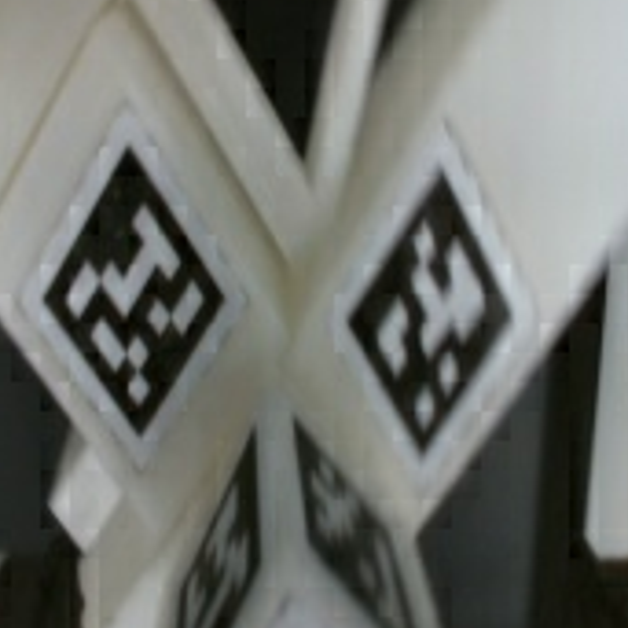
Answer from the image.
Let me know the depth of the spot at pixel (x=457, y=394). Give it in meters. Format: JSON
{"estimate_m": 0.100}
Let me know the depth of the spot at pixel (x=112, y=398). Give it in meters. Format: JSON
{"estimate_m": 0.094}
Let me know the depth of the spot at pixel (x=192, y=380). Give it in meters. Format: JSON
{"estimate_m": 0.095}
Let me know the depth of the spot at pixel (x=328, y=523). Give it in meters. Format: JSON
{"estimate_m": 0.081}
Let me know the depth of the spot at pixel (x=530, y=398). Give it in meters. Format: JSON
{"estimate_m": 0.216}
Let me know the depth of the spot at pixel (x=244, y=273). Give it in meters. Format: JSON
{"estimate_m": 0.092}
